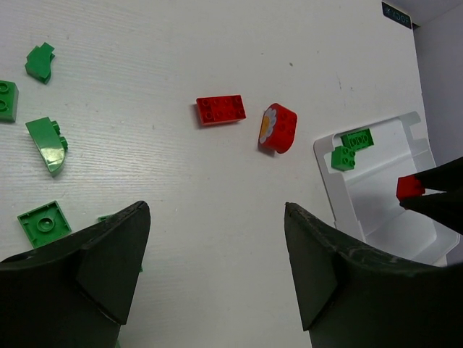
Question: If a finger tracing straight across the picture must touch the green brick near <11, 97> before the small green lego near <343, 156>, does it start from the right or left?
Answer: left

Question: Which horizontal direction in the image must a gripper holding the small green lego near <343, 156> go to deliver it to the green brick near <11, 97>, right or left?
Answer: left

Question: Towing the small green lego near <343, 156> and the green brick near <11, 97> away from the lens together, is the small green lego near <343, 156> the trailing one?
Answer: no

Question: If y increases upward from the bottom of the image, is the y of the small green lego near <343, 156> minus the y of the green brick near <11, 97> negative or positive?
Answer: negative

